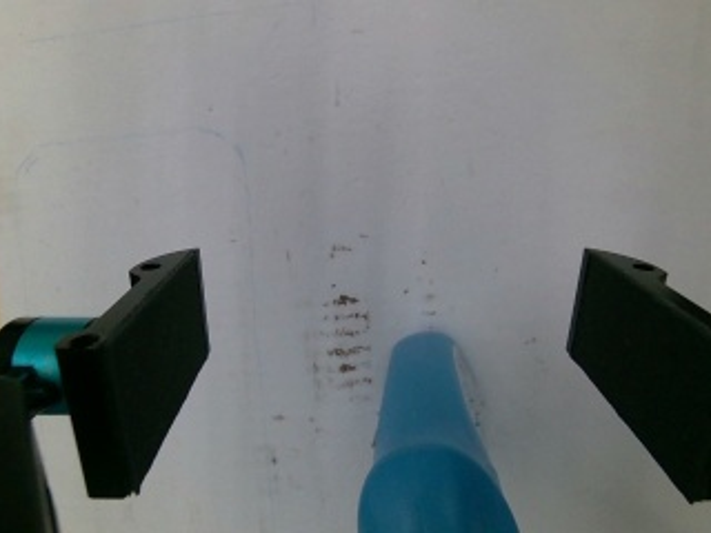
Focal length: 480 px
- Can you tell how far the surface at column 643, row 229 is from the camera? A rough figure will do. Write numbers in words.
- twenty-nine centimetres
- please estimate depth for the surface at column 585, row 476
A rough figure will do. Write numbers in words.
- thirty-one centimetres
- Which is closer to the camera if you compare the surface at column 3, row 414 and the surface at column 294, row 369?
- the surface at column 3, row 414
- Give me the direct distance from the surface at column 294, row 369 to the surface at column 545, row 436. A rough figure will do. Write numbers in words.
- seventeen centimetres
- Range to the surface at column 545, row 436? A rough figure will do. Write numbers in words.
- thirty-one centimetres
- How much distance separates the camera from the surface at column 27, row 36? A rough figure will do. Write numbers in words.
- thirty-three centimetres
